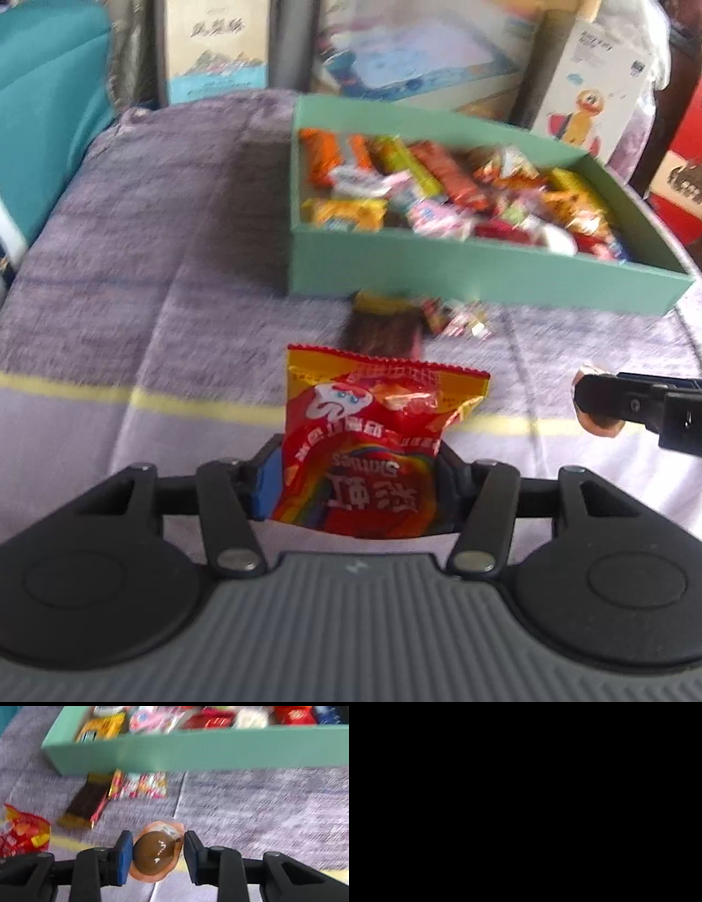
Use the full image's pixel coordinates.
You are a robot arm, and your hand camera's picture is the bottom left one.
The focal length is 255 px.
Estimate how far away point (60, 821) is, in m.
0.259
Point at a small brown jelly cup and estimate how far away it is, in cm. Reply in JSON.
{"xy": [153, 857], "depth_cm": 12.8}
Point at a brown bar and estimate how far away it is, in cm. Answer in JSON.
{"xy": [86, 802], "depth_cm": 26.5}
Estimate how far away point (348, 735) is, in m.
0.188
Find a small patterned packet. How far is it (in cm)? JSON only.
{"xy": [138, 784], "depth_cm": 25.9}
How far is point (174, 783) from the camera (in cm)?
26.4
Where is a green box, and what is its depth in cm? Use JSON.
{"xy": [217, 752], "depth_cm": 23.7}
